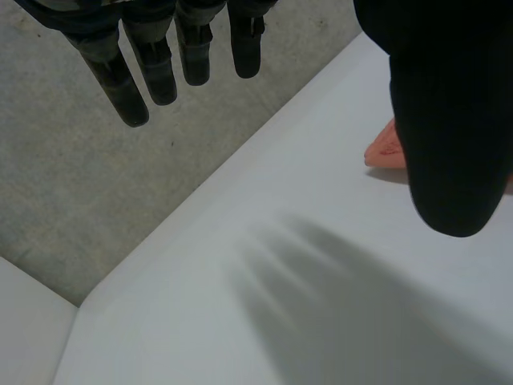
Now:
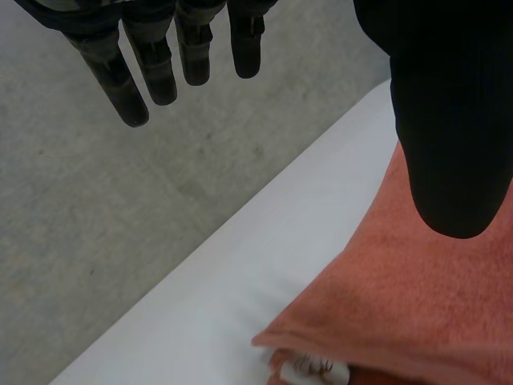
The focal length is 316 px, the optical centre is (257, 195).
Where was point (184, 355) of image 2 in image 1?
[273, 192]
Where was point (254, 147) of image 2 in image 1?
[318, 19]
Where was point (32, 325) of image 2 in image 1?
[129, 187]
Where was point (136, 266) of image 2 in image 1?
[210, 140]
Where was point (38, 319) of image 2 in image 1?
[133, 183]
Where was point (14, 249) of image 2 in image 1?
[105, 119]
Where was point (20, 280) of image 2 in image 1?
[114, 148]
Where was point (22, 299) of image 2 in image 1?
[118, 165]
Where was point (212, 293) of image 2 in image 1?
[290, 149]
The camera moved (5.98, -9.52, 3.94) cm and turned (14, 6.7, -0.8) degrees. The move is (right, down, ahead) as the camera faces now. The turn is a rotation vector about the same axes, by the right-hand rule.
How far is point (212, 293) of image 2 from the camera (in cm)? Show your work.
Match in image 1: (290, 149)
Lens distortion: small
Corrected for the turn = (290, 149) rotated by (-14, -6.7, 0.8) degrees = (253, 227)
Shift in y = 227 - 293 = -66 px
Pixels from centre = 227 - 195 = 32 px
Depth = (focal length · move down - pixels from centre · move ahead) / shift = (316 · (-9.52) - 32 · 3.94) / (-66) = (-3008.32 - 126.08) / (-66) = -3134.4 / (-66) = 47.5 cm
